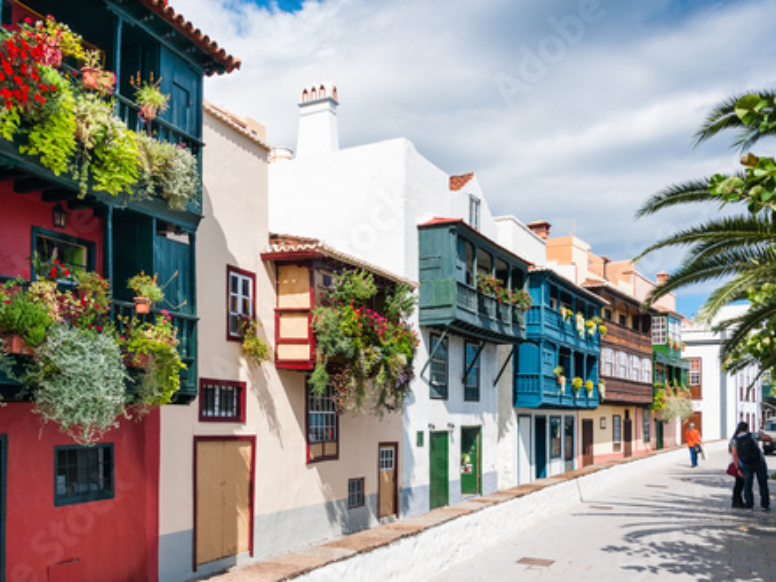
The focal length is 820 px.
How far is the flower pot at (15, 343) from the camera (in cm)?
893.4
